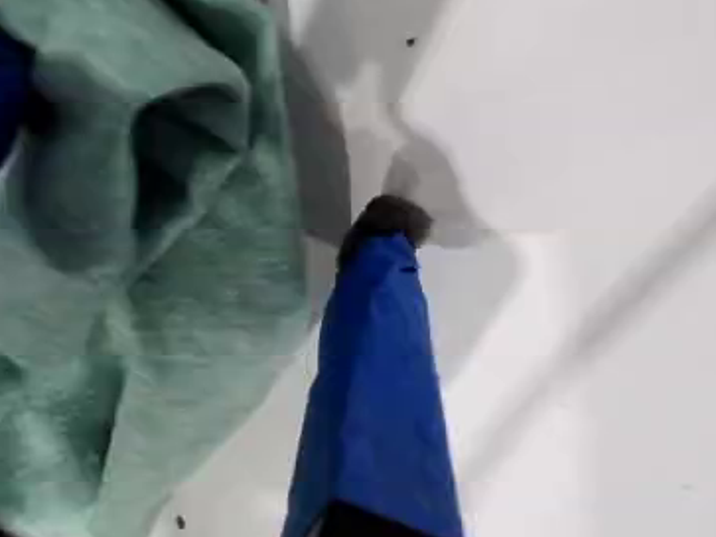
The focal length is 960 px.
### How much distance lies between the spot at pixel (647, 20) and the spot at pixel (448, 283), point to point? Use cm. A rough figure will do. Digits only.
6

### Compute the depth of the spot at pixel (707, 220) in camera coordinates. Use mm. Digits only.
165

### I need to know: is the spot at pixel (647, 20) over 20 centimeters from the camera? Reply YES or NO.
NO

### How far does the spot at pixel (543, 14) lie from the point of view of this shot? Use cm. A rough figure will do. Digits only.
16

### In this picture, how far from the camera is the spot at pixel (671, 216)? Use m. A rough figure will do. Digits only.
0.17

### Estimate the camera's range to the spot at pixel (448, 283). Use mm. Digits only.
180

